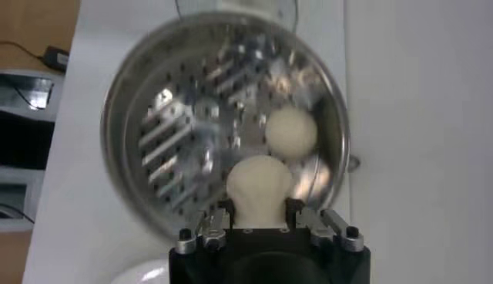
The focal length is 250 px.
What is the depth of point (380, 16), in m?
0.661
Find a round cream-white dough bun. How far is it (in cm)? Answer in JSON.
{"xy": [291, 125], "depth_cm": 34.1}
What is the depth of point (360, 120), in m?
0.586
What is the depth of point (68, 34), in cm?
118.0
